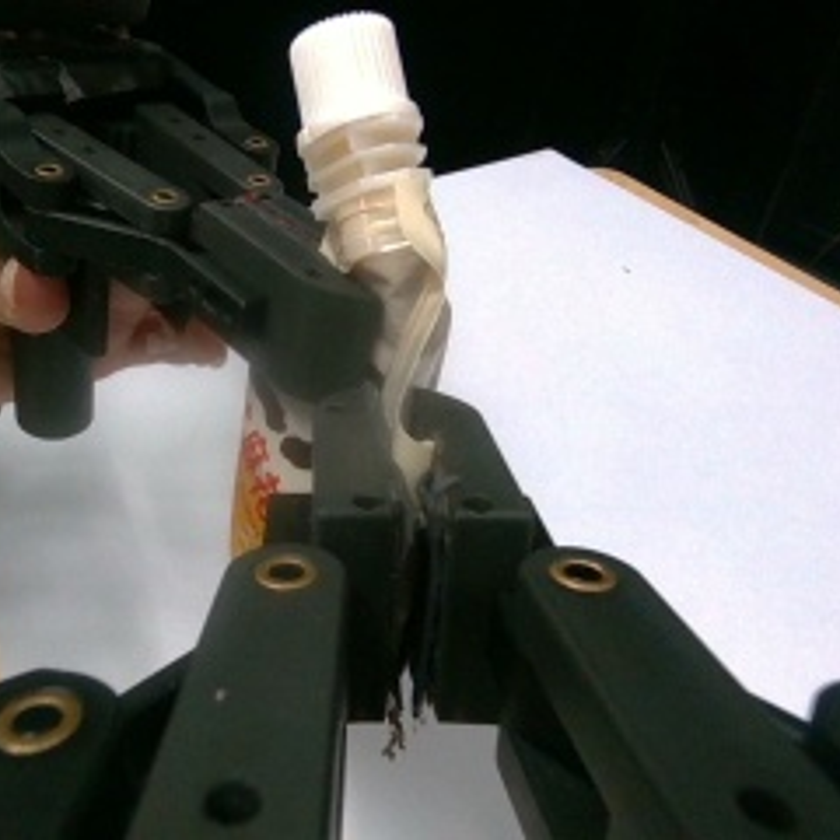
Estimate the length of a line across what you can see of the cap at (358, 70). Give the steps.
Physical size ≈ 1.7 cm
Edge pixels: (296, 85), (402, 60)
Size in pixels = √((402 - 296)² + (85 - 60)²) = 109 px
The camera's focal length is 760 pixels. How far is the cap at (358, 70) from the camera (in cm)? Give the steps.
Distance from the camera = focal length × physical size / size in pixels = 760 × 1.7 / 109 = 11.9 cm
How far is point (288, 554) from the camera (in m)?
0.073
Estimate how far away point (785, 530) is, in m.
0.333
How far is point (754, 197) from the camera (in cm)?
142.4
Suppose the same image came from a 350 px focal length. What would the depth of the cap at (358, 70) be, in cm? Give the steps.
Distance from the camera = focal length × physical size / size in pixels = 350 × 1.7 / 109 = 5.5 cm
